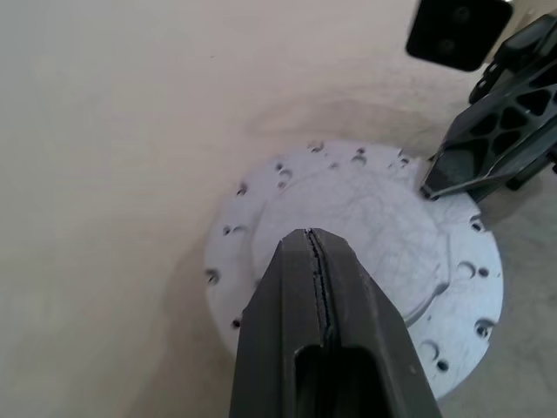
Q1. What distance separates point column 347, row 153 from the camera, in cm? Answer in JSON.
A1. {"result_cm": 13.6}

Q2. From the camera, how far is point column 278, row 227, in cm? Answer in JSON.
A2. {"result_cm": 11.4}

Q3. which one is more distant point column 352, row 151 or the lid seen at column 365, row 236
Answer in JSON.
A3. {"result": "point column 352, row 151"}

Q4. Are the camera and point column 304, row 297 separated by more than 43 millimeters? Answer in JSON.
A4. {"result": true}

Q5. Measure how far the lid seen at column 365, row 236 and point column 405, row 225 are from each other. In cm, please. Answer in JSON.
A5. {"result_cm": 1.4}

